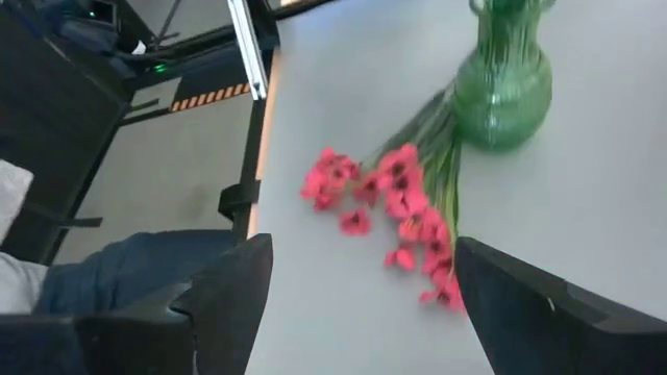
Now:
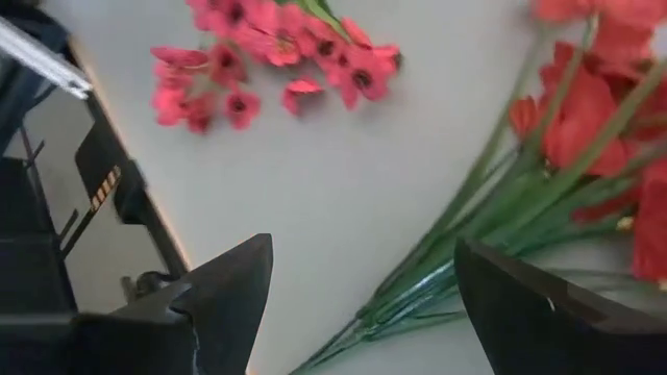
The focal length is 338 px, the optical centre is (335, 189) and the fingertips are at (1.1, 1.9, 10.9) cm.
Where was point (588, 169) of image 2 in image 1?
out of view
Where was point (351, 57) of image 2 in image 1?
[446, 276]
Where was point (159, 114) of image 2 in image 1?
[304, 186]
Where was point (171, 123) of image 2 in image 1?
[306, 196]
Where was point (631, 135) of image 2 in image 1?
out of view
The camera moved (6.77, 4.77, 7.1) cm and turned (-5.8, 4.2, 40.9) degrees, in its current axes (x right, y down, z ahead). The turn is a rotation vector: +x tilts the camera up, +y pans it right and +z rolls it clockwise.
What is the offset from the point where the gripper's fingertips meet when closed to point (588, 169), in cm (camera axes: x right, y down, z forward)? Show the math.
Same point in image 1: out of view, so can't triangulate
Depth ~ 12.0 cm
Right of the camera = (x - centre x) * depth / focal length = (588 - 335) * 12.0 / 338 = 9.0 cm
Down from the camera = (y - centre y) * depth / focal length = (169 - 189) * 12.0 / 338 = -0.7 cm
From the fingertips = (right, down, depth) - fingertips = (9.0, -0.7, 12.0) - (1.1, 1.9, 10.9) = (7.9, -2.6, 1.1) cm
Between the fingers? no
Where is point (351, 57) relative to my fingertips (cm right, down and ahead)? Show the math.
Same point in image 1: (446, 276)
Lens distortion: small
Corrected for the turn = (446, 276) rotated by (5.8, -4.2, -40.9) degrees = (437, 160)
Parallax in y = 160 - 57 = 103 px
Pixels from centre = 160 - 189 = -29 px
Depth = (focal length * move down - pixels from centre * move ahead) / parallax = (338 * 4.77 - (-29) * 7.1) / 103 = (1612.26 - (-205.9)) / 103 = 1818.16 / 103 = 17.7 cm
Right of the camera = (x - centre x) * depth / focal length = (351 - 335) * 17.7 / 338 = 0.8 cm
Down from the camera = (y - centre y) * depth / focal length = (57 - 189) * 17.7 / 338 = -6.9 cm
From the fingertips = (right, down, depth) - fingertips = (0.8, -6.9, 17.7) - (1.1, 1.9, 10.9) = (-0.3, -8.8, 6.8) cm
Between the fingers? no
